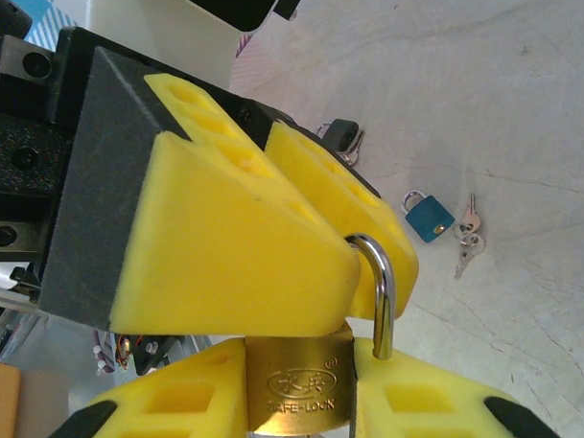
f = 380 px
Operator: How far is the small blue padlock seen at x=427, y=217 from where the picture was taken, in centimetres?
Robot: 25.3 cm
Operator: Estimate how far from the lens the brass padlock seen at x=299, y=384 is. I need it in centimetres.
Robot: 8.2 cm
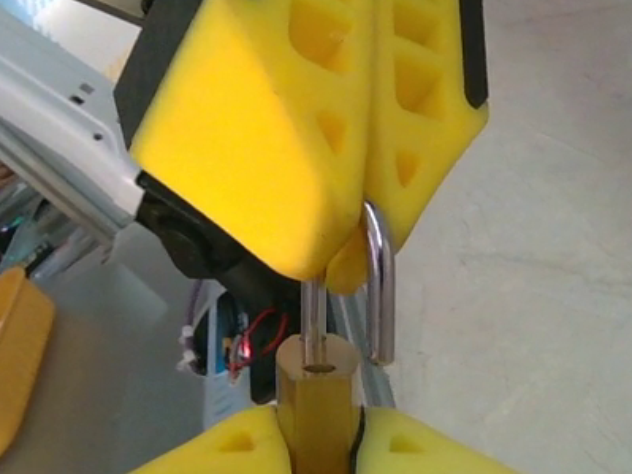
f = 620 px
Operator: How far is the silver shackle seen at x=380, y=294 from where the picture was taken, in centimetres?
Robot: 8.1 cm
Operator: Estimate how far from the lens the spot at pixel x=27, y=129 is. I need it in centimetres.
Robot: 40.3 cm
